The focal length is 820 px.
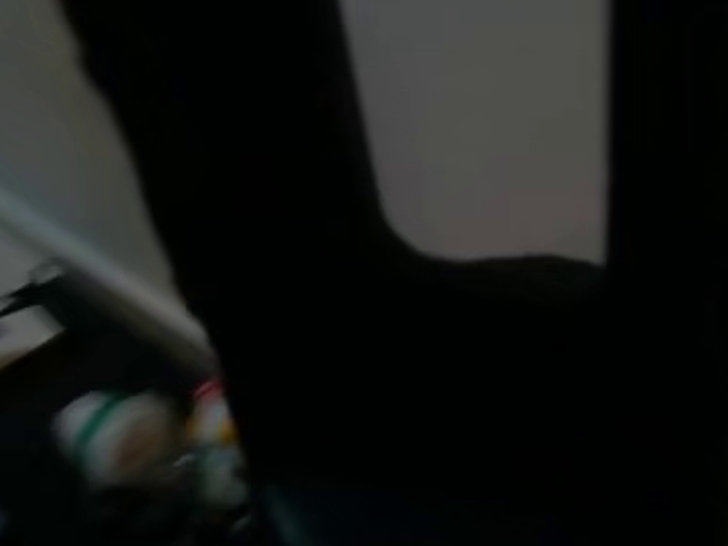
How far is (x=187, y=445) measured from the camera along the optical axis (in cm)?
78.2

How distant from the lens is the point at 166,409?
803 millimetres

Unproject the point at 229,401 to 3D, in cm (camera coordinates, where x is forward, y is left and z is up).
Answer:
(7.2, 1.1, -1.1)

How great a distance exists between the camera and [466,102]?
37.0cm

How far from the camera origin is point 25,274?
1.008 m

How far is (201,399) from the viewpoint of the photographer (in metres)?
0.816

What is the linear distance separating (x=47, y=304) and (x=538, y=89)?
2.499ft

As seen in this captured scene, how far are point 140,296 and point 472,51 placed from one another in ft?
1.913

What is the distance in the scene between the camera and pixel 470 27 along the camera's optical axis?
339 mm

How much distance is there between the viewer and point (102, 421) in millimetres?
774

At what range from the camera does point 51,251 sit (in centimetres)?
94.8

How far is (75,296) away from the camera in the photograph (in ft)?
3.153

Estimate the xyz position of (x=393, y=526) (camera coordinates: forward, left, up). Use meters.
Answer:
(0.064, -0.002, -0.019)

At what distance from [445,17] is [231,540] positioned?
52.3 centimetres

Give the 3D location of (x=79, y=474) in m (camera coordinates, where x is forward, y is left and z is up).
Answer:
(0.807, 0.266, -0.189)
